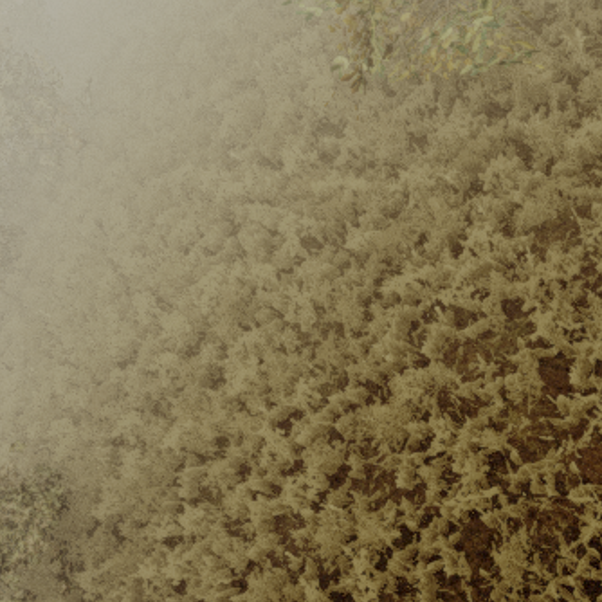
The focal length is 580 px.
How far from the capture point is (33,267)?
1454 cm

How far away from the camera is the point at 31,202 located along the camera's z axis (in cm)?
1623

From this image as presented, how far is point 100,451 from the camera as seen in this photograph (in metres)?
9.39

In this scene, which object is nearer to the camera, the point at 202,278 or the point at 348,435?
the point at 348,435

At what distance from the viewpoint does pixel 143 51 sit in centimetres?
1568

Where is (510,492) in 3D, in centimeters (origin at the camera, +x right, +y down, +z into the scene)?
(204, 190, 574)

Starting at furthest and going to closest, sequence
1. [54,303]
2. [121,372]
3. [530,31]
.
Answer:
[54,303] > [121,372] > [530,31]

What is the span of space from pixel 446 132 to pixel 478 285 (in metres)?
2.32

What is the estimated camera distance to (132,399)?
9523 millimetres

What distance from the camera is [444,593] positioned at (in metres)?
5.65

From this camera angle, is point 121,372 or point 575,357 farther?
point 121,372

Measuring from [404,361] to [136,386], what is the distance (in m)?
4.82

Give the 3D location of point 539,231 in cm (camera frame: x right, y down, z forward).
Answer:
(273, -79, 688)

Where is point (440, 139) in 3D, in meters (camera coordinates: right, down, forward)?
(1.91, -2.22, 8.23)

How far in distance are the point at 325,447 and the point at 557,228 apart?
11.9 ft

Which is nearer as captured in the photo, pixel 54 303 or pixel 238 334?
pixel 238 334

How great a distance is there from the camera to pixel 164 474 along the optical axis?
824cm

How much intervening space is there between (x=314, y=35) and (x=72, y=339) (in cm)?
760

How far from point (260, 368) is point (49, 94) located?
1199 cm

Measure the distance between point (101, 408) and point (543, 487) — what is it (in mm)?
6977

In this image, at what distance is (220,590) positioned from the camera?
6.96 metres

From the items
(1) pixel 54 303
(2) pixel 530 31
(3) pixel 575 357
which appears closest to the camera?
(3) pixel 575 357

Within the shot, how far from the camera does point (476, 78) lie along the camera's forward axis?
8600mm
